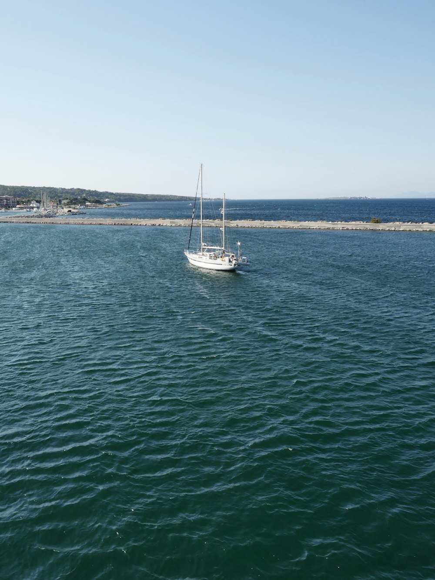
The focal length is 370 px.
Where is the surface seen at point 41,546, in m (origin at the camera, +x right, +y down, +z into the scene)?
(-8.61, 12.59, 18.09)

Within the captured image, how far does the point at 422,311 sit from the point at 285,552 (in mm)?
44936

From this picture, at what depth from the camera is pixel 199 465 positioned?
2322cm

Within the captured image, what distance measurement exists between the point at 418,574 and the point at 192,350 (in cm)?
2715

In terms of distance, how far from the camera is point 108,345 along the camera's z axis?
40938mm

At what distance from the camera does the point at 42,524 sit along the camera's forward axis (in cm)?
1925

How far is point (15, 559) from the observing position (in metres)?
17.5

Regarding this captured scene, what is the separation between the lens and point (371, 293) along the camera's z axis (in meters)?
62.6

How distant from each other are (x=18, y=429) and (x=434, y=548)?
26444mm

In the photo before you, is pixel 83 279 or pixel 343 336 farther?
pixel 83 279

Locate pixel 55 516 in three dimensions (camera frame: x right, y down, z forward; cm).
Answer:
(-870, 1214, 1975)

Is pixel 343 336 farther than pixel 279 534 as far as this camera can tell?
Yes

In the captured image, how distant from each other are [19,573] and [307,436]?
59.9 ft

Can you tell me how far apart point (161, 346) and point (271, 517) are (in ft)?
78.6

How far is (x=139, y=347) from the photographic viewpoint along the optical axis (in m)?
40.7

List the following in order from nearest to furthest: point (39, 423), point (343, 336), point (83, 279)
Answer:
1. point (39, 423)
2. point (343, 336)
3. point (83, 279)

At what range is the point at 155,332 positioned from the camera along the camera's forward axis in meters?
45.3

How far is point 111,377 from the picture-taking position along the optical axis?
33.9 meters

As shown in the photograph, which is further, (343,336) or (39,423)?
(343,336)

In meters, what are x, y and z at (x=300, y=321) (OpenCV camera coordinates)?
(10.99, 4.21, 48.91)

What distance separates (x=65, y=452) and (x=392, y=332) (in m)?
38.2

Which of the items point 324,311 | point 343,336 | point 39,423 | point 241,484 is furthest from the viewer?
point 324,311

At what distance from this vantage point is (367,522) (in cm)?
1956
